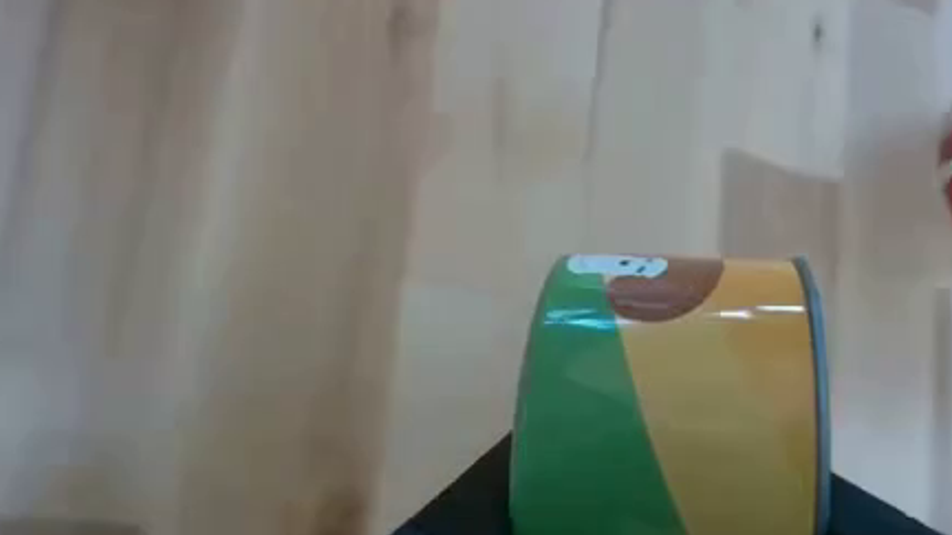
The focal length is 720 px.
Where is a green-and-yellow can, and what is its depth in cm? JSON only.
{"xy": [673, 467], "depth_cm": 7.5}
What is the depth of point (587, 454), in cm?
7.6
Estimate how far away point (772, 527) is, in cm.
7.3
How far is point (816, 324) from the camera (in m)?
0.082
